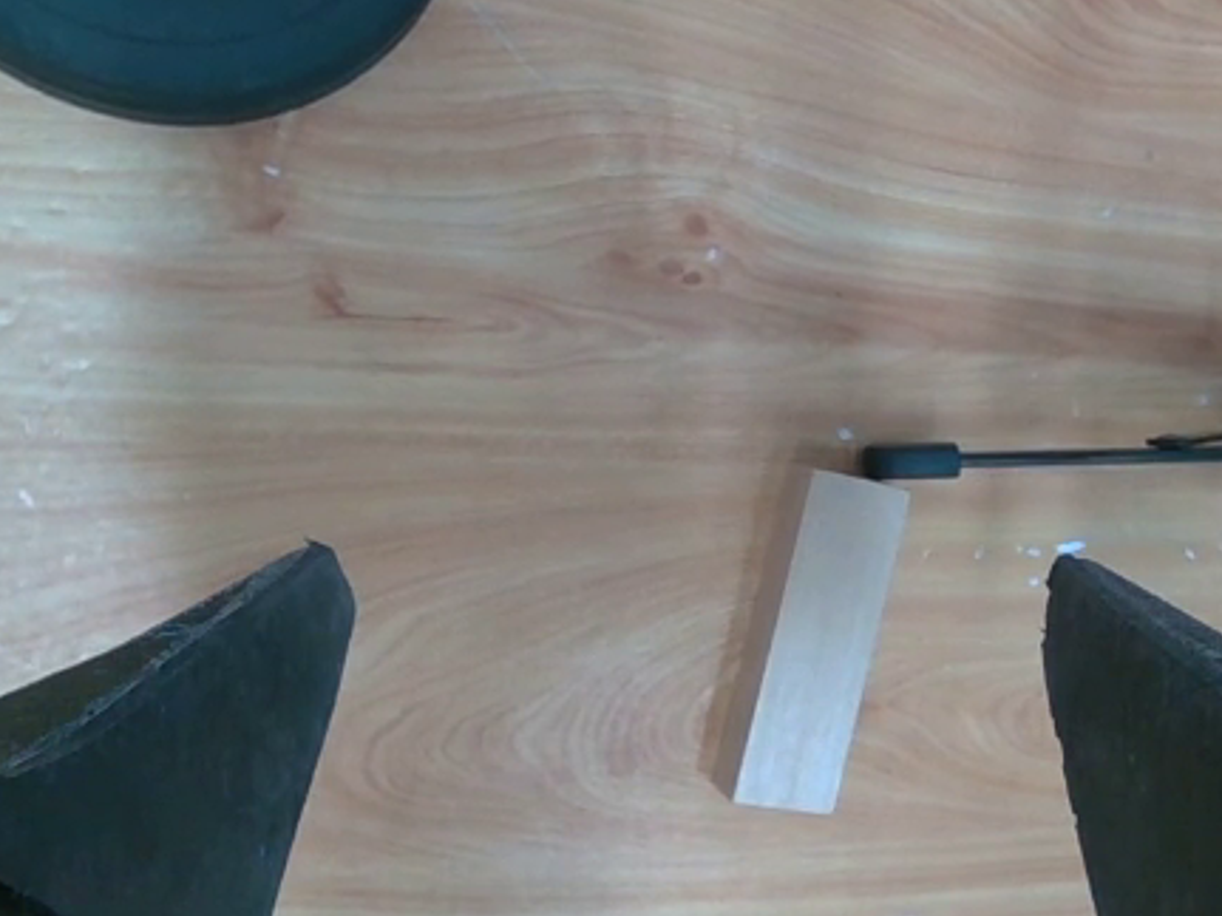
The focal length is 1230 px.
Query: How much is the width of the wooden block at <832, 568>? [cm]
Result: 2.8 cm.
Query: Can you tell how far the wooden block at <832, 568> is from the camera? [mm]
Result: 271 mm.
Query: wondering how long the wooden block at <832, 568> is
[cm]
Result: 7.5 cm.
